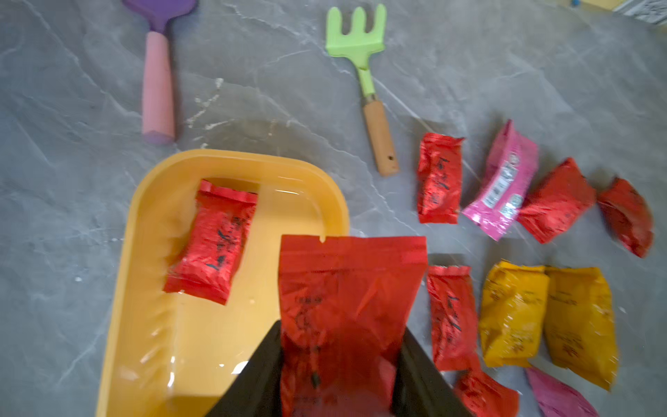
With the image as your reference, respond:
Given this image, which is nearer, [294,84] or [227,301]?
[227,301]

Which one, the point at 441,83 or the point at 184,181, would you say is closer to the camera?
the point at 184,181

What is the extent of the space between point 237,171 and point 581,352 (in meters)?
0.41

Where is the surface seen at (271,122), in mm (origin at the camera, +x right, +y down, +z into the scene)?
(-71, -84, 261)

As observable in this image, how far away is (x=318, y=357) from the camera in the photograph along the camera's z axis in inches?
2.89

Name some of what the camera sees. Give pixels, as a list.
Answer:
- red tea bag [350, 285]

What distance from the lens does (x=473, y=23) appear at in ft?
1.08

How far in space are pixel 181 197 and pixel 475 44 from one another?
409 mm

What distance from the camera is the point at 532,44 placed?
34.6 centimetres

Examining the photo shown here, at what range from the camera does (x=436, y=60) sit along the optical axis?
0.31m

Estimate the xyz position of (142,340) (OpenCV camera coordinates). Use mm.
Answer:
(-156, 104, 187)

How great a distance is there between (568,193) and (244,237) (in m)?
0.38

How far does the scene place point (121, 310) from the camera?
6.40 inches

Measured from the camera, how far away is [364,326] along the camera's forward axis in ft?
0.24

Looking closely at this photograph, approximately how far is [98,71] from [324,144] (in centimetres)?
23.9

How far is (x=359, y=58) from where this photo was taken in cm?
28.2

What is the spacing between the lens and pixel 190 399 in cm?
21.7

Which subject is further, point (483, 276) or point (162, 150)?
point (483, 276)
